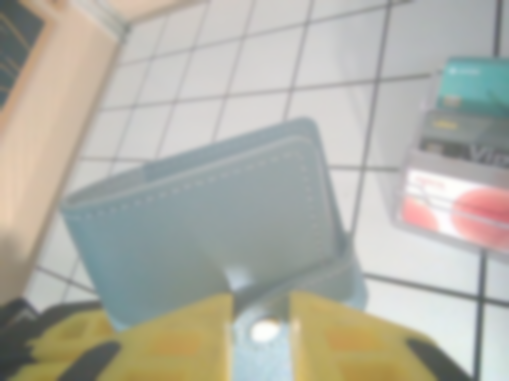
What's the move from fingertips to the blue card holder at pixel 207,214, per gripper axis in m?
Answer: left by 0.013 metres, up by 0.035 metres, back by 0.004 metres
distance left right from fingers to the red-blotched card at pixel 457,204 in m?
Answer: right by 0.143 metres
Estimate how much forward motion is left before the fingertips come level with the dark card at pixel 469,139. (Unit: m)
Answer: approximately 0.148 metres
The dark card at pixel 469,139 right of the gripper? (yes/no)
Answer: yes
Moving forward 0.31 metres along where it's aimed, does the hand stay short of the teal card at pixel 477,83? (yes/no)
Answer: no
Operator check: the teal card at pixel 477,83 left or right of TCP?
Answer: right
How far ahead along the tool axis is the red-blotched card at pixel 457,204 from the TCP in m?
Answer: approximately 0.129 metres
